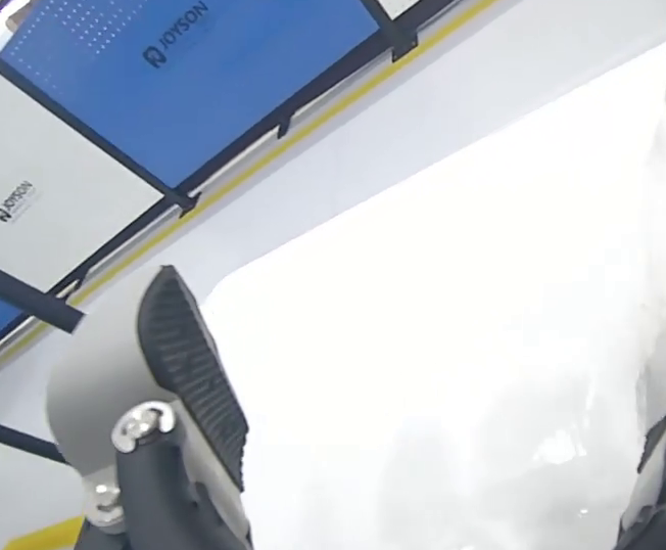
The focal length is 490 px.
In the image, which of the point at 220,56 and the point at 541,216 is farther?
the point at 220,56

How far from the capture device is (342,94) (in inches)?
88.36

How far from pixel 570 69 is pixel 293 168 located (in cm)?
119.5

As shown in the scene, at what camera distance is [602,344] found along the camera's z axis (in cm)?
17.0

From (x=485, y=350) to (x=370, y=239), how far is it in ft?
0.434

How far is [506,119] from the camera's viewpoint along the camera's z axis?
1.336 metres

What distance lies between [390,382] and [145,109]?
8.110 ft

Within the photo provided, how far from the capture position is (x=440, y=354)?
0.739 feet

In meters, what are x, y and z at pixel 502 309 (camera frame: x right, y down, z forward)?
(0.076, 0.016, 0.213)

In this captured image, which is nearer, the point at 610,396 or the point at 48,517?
the point at 610,396

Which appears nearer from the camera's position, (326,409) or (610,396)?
(610,396)

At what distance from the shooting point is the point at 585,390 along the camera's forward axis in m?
0.165

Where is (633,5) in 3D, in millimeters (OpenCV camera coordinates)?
(825, -756, 1226)

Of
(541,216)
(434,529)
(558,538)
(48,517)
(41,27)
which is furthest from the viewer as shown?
(41,27)

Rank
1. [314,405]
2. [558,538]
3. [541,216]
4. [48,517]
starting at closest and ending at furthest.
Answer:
1. [558,538]
2. [541,216]
3. [314,405]
4. [48,517]

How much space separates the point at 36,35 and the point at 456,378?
8.451 feet

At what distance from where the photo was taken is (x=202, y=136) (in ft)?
8.171

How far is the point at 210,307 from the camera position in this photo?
0.431 meters

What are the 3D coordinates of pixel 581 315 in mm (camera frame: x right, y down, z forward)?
(99, 16, 182)

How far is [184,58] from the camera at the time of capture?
7.249 feet

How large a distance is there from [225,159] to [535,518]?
8.479 feet

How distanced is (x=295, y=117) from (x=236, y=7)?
1.831 feet

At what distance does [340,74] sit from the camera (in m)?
2.247
